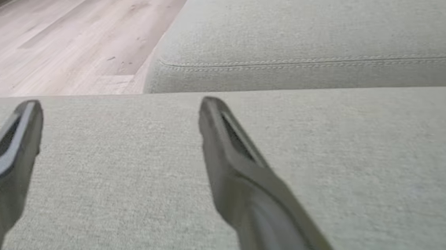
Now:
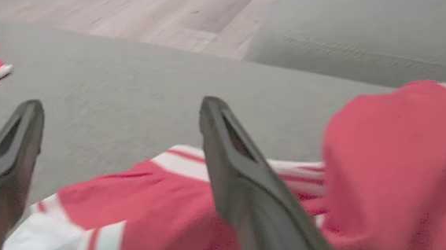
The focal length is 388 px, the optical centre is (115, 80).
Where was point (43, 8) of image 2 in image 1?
out of view
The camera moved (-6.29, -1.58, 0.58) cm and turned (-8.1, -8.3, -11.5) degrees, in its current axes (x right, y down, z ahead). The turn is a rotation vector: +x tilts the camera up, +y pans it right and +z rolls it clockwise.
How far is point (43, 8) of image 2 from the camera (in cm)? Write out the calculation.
Same point in image 1: out of view, so can't triangulate
Estimated depth ≈ 165.7 cm
